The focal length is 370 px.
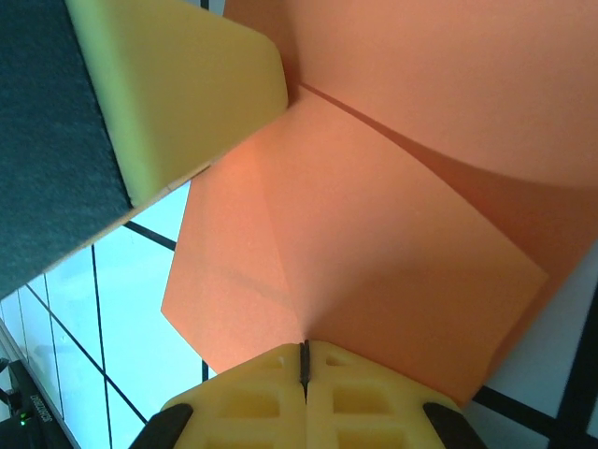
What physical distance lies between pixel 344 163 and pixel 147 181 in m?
0.039

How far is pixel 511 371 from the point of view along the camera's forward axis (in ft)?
0.209

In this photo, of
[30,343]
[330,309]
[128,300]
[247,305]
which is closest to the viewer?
[330,309]

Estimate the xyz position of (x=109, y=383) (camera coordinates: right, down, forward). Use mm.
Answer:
(-107, 88, 208)

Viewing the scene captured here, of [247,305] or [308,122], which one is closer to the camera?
[308,122]

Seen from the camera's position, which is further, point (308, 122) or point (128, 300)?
point (128, 300)

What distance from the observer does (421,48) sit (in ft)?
0.212

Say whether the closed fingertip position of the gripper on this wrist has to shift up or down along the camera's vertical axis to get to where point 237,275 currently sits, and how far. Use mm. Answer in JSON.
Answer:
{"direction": "up", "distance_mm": 21}

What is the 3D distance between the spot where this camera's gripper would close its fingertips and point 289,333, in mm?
9

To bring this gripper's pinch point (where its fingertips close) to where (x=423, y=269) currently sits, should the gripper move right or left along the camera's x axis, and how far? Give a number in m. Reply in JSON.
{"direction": "right", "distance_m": 0.022}

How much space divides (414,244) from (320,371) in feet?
0.103

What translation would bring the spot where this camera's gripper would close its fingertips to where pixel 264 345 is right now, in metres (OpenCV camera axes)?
(-0.012, -0.001, 0.012)

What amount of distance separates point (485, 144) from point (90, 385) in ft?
0.876

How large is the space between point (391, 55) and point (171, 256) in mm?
103

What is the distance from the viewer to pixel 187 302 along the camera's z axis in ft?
0.427

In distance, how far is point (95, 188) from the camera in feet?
0.187

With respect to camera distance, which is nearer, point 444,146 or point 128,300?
point 444,146

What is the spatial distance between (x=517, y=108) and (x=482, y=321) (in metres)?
0.036

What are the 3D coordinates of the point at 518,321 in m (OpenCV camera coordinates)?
(0.037, 0.016, 0.061)

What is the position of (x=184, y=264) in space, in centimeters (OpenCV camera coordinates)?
(-3.9, 1.2, 12.7)

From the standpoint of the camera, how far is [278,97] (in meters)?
0.075

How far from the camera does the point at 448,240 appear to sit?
0.216 feet

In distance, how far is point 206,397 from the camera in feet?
0.216

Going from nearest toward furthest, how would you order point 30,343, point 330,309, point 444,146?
1. point 444,146
2. point 330,309
3. point 30,343

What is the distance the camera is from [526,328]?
61mm

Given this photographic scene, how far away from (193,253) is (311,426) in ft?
0.255

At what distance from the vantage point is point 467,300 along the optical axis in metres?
0.065
